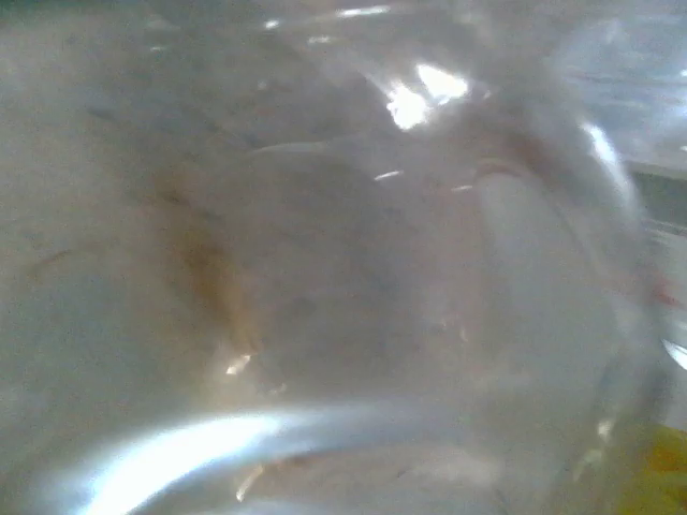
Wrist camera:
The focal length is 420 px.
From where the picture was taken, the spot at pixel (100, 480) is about 61 mm away.
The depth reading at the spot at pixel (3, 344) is 59 mm.
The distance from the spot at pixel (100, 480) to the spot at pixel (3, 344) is 24 mm.
